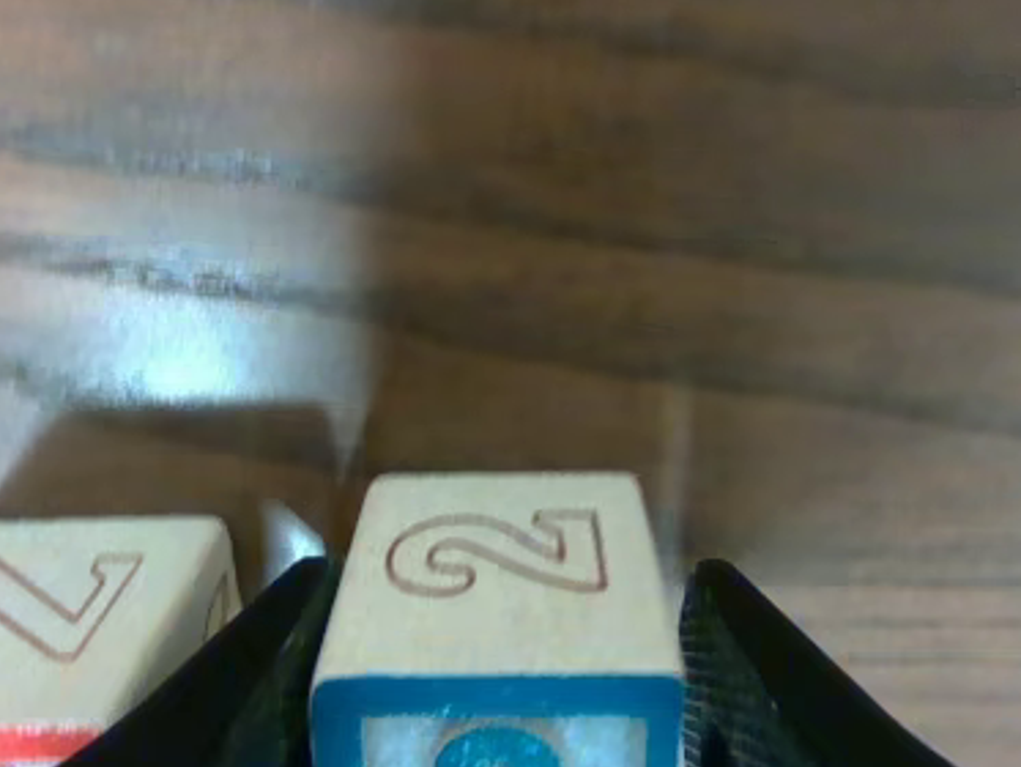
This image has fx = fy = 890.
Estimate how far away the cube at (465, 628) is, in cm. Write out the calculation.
True size ≈ 2.9 cm
Edge pixels: (329, 628), (671, 628)
Size in the image = 671 - 329 = 342 px
Depth = focal length * true size / size in the image = 890 * 2.9 / 342 = 7.5 cm
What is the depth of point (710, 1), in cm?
8.3
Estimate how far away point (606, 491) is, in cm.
9.4
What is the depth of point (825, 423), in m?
0.096
